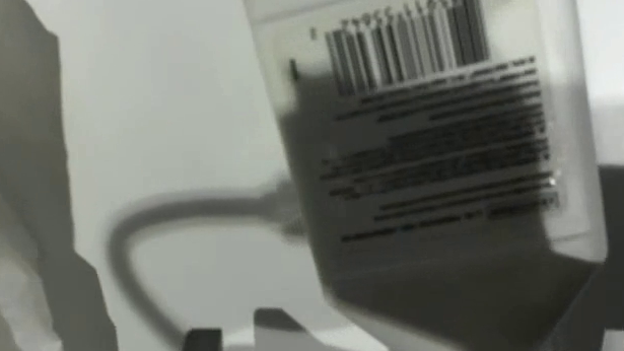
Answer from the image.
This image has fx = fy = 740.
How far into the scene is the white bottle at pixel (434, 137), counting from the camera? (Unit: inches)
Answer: 5.4 in
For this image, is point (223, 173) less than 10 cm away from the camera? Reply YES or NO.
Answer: NO
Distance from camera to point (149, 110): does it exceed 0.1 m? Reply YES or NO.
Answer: YES
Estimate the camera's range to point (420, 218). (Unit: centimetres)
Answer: 14.0 cm
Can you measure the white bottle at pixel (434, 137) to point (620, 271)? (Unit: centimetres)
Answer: 7.1 cm
